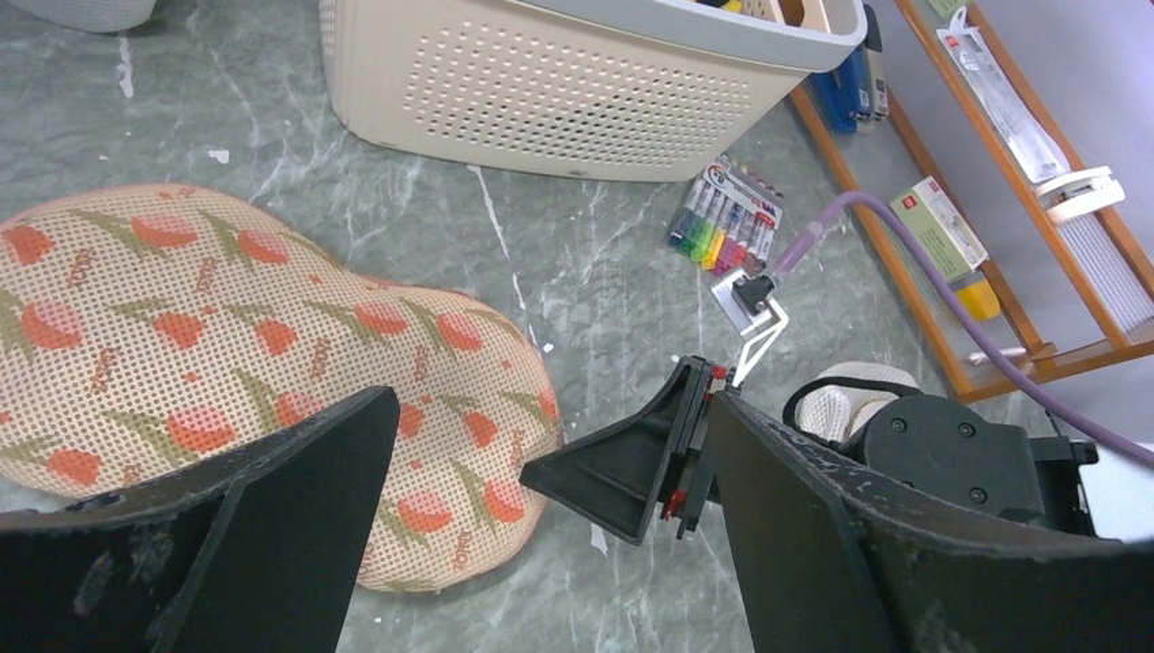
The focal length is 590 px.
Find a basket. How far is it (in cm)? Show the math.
Position in the image: (587, 89)
Endpoints: (330, 91), (789, 91)
Size in pixels = 789 - 330 = 459 px
Physical size ≈ 33.6 cm
Depth = focal length × physical size / size in pixels = 590 × 33.6 / 459 = 43.2 cm
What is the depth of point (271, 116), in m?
0.417
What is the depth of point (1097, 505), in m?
0.268
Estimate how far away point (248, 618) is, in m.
0.084
